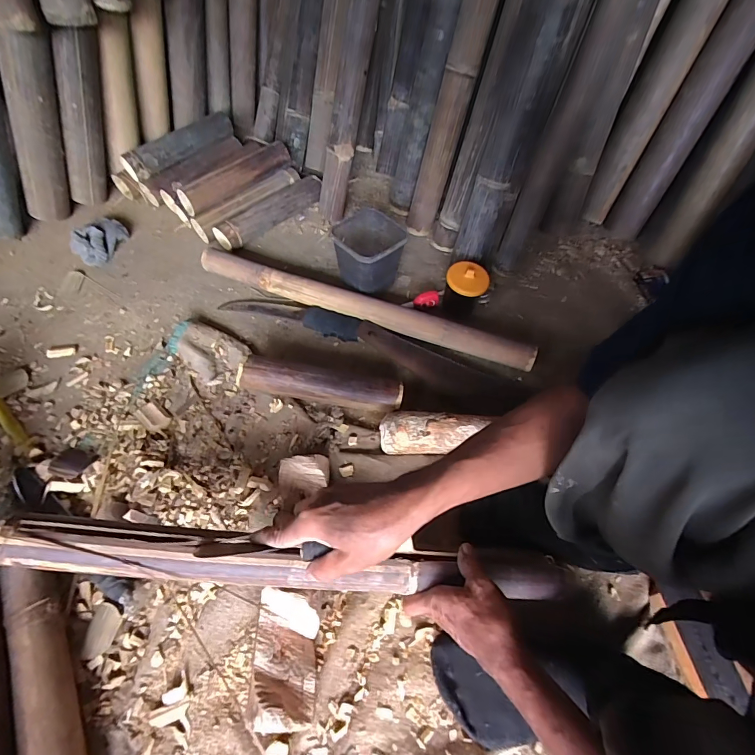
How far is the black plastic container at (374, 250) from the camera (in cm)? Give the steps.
Edges: (369, 208), (369, 294)
Real size ~ 16.9 cm
Size in pixels = 294 - 208 = 86 px
Focal length ~ 390 px
Depth = focal length * real size / size in pixels = 390 * 16.9 / 86 = 76.6 cm
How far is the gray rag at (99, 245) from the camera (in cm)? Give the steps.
Edges: (120, 221), (82, 262)
Real size ~ 11.8 cm
Size in pixels = sqrt((120 - 82)**2 + (262 - 221)**2) = 56 px
Depth = focal length * real size / size in pixels = 390 * 11.8 / 56 = 82.2 cm
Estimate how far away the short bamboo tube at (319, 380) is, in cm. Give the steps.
Edges: (238, 371), (402, 399)
Real size ~ 27.6 cm
Size in pixels = sqrt((402 - 238)**2 + (399 - 371)**2) = 166 px
Depth = focal length * real size / size in pixels = 390 * 27.6 / 166 = 64.8 cm
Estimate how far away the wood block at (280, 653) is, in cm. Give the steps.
Edges: (290, 591), (279, 734)
Real size ~ 16.3 cm
Size in pixels = sqrt((290 - 279)**2 + (734 - 591)**2) = 143 px
Depth = focal length * real size / size in pixels = 390 * 16.3 / 143 = 44.5 cm
